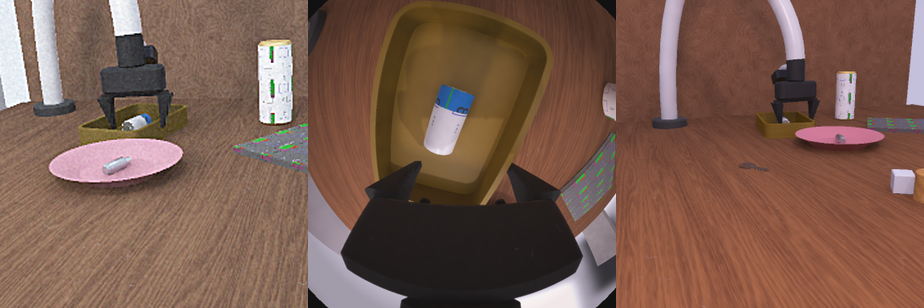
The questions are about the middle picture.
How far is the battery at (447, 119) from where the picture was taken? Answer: 3.3 in
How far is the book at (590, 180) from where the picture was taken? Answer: 5.7 in
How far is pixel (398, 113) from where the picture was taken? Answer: 4.1 in
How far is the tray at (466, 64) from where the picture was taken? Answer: 3.4 in
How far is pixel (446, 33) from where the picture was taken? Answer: 2.8 in
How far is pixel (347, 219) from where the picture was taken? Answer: 9.7 in
